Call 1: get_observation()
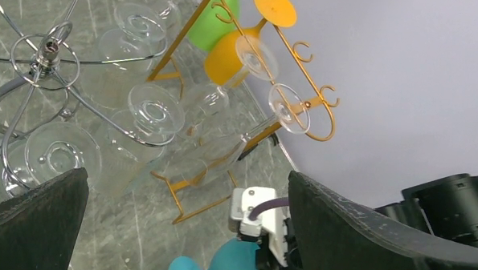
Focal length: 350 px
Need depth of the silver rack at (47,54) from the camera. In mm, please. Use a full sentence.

The z-distance from the camera to the silver rack at (47,54) is 267 mm.

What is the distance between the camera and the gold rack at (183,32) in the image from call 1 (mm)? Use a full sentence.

The distance from the camera to the gold rack at (183,32) in the image from call 1 is 600 mm.

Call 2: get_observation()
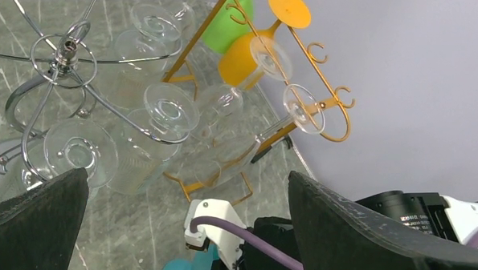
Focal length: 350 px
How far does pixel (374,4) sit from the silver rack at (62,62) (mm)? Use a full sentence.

Going straight from the silver rack at (62,62) to pixel (374,4) covers 699 mm.

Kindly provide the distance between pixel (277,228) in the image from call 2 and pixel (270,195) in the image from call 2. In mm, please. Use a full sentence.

From pixel (277,228) in the image from call 2 to pixel (270,195) in the image from call 2 it is 525 mm.

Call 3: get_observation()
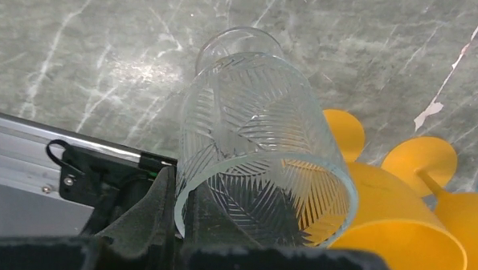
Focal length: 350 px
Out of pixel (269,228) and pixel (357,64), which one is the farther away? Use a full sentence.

For pixel (269,228) versus pixel (357,64), the deeper object is pixel (357,64).

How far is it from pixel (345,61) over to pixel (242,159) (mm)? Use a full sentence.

The distance of pixel (345,61) from pixel (242,159) is about 243 mm.

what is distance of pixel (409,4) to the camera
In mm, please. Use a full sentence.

The estimated depth of pixel (409,4) from the camera is 308 mm.

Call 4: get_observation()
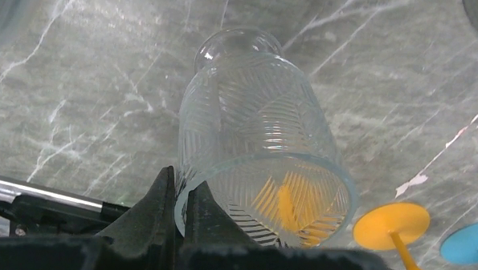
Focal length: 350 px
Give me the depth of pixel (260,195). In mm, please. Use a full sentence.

Pixel (260,195) sits 154 mm from the camera.

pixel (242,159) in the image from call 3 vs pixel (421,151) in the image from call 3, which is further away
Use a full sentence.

Between pixel (242,159) in the image from call 3 and pixel (421,151) in the image from call 3, the more distant from the lens is pixel (421,151) in the image from call 3.

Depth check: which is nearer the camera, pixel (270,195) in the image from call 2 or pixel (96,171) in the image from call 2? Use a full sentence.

Comparing how far pixel (270,195) in the image from call 2 and pixel (96,171) in the image from call 2 are from the camera, the nearer is pixel (96,171) in the image from call 2.

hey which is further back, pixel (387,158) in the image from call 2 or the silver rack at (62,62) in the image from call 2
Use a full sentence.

Out of pixel (387,158) in the image from call 2 and the silver rack at (62,62) in the image from call 2, the one further from the camera is pixel (387,158) in the image from call 2.

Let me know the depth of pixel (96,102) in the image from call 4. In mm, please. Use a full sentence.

The estimated depth of pixel (96,102) in the image from call 4 from the camera is 256 mm.

